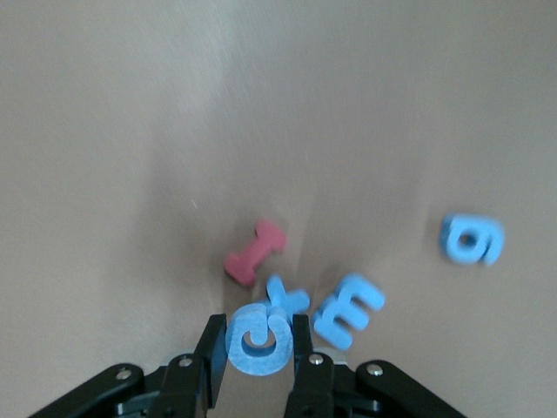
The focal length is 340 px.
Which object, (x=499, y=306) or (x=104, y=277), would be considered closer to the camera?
(x=104, y=277)

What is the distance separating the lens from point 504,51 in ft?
0.59

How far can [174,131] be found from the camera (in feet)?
0.54

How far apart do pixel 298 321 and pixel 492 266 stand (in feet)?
0.41

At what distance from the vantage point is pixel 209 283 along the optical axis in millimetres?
173

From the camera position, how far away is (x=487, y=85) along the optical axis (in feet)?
0.60

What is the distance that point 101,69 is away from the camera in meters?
0.16

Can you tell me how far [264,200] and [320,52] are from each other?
0.262ft

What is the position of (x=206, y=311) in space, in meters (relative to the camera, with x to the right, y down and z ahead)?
(-0.038, 0.052, 0.174)

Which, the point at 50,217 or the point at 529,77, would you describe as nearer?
the point at 50,217

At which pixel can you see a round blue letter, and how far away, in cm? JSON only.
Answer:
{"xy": [262, 349], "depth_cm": 14.9}

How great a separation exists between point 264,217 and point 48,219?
0.340ft

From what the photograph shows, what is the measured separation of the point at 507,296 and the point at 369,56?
0.523 ft

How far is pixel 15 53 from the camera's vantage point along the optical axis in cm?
15.1

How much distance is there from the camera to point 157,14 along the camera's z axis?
0.16 meters

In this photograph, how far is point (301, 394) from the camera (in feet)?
0.30

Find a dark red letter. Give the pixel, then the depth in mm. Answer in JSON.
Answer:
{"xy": [254, 252], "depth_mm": 166}

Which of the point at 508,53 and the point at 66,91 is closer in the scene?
the point at 66,91

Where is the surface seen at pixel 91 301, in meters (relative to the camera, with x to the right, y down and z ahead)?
(-0.094, 0.045, 0.166)
